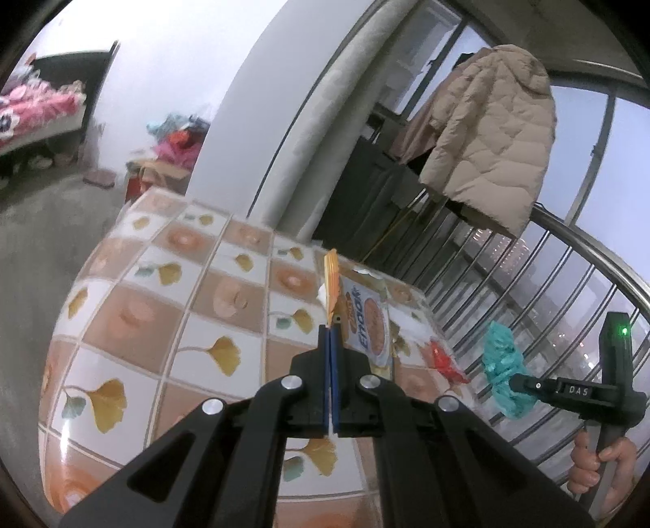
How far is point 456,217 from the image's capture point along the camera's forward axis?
1393mm

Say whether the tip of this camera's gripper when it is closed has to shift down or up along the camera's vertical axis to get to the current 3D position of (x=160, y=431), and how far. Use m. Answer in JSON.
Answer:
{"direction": "down", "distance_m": 0.087}

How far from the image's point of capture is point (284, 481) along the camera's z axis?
0.149 m

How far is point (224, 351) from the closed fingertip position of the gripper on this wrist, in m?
0.152

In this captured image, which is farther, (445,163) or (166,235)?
(445,163)

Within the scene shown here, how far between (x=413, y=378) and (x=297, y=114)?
0.862m

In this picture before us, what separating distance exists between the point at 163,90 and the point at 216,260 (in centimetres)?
141.1

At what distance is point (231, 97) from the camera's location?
2.254 feet

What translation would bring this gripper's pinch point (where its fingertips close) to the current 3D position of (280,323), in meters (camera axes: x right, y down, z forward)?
(-0.056, 0.029, 0.183)

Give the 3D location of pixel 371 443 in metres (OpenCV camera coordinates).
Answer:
(0.050, 0.181, 0.219)

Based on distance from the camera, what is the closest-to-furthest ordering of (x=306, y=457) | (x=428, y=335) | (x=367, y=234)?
1. (x=306, y=457)
2. (x=428, y=335)
3. (x=367, y=234)

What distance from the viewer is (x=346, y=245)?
1.100m

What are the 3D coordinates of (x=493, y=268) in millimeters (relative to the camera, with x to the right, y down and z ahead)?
(807, -26, 1002)

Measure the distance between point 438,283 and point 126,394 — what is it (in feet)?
4.988

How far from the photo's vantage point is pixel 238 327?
0.271m

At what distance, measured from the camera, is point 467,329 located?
43.28 inches

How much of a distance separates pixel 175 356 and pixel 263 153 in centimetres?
80.4

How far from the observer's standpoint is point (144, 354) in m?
0.176

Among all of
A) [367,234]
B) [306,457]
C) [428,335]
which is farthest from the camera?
[367,234]

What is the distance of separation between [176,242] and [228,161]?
0.622m

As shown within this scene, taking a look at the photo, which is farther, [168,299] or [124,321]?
[168,299]

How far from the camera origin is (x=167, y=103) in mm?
942

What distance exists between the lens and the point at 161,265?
276 millimetres

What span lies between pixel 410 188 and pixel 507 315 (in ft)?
2.799

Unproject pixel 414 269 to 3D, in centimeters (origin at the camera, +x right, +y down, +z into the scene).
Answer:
(59.7, -3.1, 159.7)

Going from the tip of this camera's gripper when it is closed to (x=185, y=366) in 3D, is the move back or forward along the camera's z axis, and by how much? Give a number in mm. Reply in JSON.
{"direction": "forward", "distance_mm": 64}
